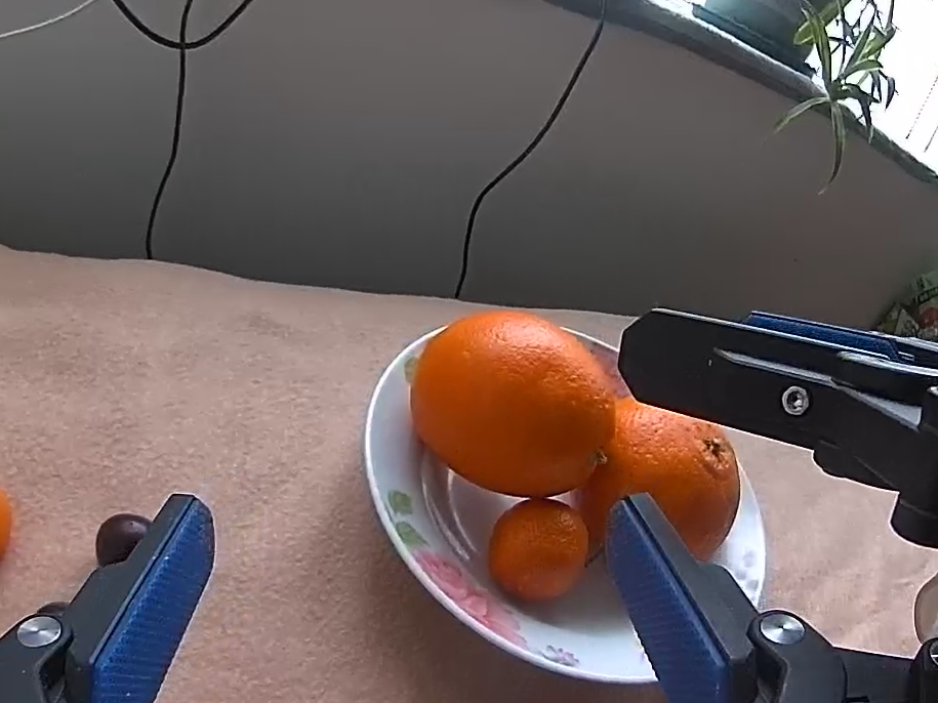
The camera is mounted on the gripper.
Q1. Determine the distance from the large orange at (511, 400) to the floral plate at (436, 515). Report lengths in centimeters. Reply in plain English.
A1. The 3D distance between the large orange at (511, 400) and the floral plate at (436, 515) comes to 5.5 cm.

Q2. What gripper opening do I need for the large orange at (511, 400) in centimeters? Reply in plain English.
A2. In reality, the large orange at (511, 400) is 7.1 cm wide.

Q3. How far back from the lens is the floral plate in centimeters? Reply in plain English.
A3. The floral plate lies at roughly 22.2 cm from the camera.

